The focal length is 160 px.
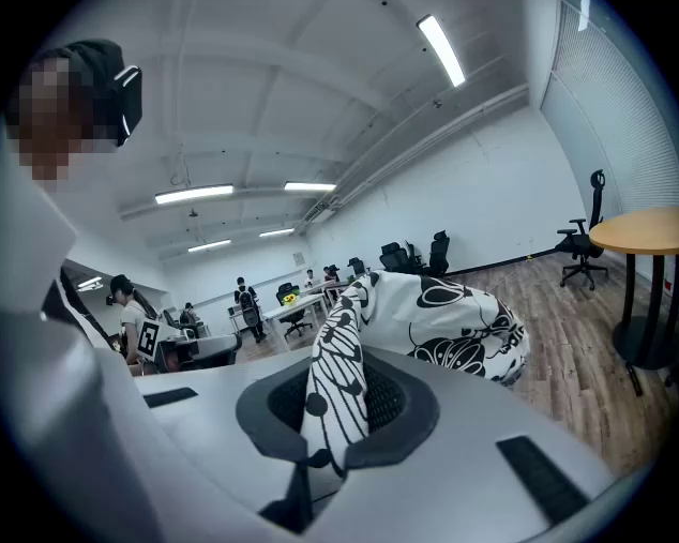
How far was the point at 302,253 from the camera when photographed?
19.126 feet

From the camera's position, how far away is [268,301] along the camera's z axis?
16.970ft

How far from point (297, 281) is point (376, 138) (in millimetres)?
4734

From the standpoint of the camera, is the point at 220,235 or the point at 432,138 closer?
the point at 432,138

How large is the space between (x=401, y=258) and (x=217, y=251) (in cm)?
581.8

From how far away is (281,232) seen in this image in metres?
5.568

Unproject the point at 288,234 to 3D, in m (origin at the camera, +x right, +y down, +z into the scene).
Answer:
(-1.892, -1.389, 5.824)

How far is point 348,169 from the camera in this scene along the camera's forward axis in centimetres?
359.1

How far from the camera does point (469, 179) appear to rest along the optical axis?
2224 millimetres

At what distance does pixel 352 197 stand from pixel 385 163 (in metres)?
1.169

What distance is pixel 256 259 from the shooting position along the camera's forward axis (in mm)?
5326

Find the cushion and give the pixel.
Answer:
(457, 317)

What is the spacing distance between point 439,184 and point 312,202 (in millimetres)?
3735

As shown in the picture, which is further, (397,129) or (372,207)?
(372,207)

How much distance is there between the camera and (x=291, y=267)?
5.622 metres

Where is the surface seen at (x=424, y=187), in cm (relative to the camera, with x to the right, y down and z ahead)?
(170.3, -167.0, 281.7)

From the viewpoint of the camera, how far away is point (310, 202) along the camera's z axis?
5.048m

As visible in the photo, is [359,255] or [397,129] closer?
[397,129]
